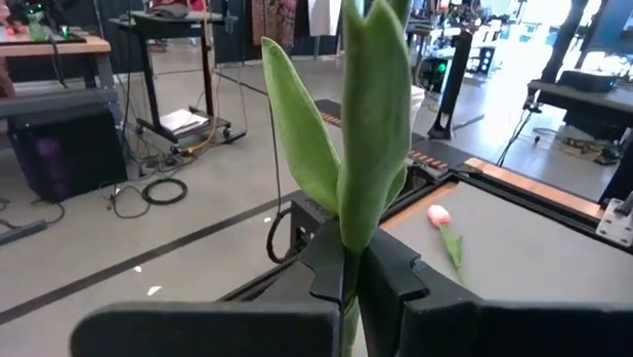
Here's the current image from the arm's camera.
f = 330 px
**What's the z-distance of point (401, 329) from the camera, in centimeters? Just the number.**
6

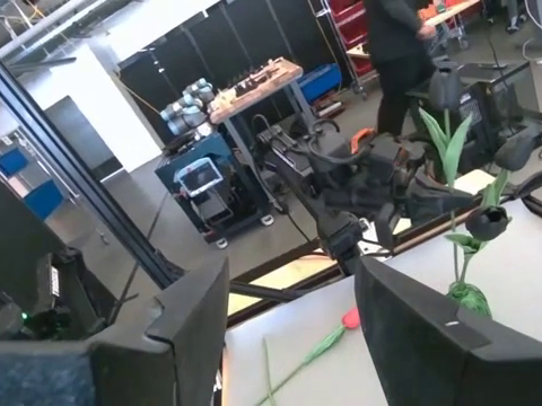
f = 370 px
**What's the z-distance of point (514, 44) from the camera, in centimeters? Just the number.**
347

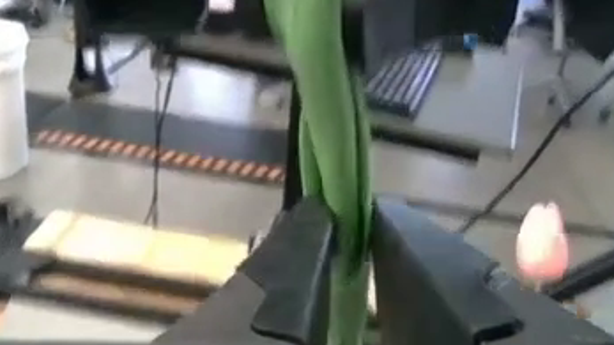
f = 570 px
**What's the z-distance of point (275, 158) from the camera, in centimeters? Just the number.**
265

